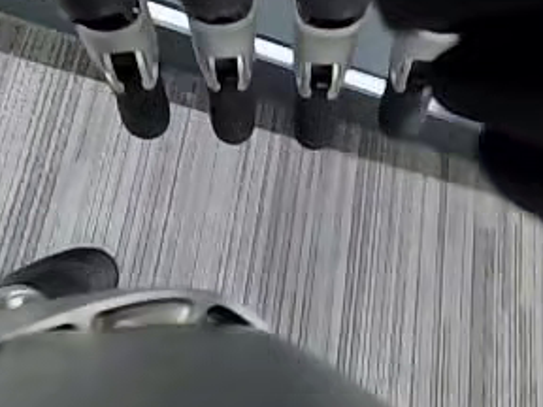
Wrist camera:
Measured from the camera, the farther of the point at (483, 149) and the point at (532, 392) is the point at (532, 392).
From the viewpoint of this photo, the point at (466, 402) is 643 mm away.
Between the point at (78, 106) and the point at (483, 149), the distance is 568 mm.
